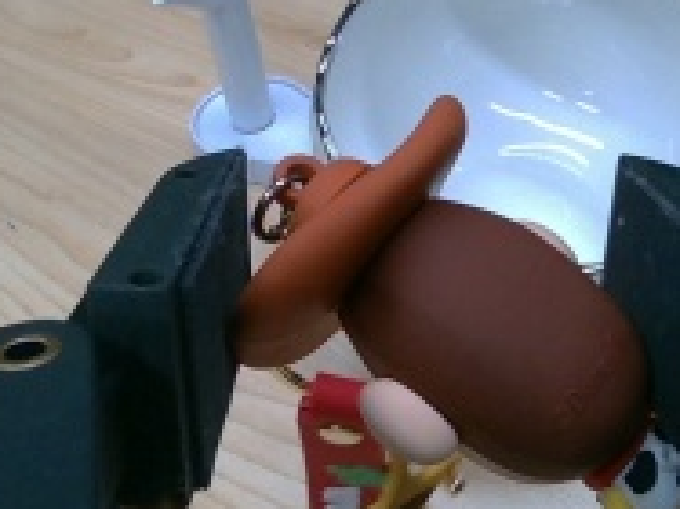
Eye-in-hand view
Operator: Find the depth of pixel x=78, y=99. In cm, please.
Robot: 40.7 centimetres.
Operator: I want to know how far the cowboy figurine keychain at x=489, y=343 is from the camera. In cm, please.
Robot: 7.5 centimetres.
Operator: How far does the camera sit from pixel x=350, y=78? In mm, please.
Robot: 272 millimetres.
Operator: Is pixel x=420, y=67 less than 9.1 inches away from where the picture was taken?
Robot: No.
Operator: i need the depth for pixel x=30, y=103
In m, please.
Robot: 0.411 metres.
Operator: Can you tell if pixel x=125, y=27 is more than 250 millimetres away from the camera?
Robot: Yes.
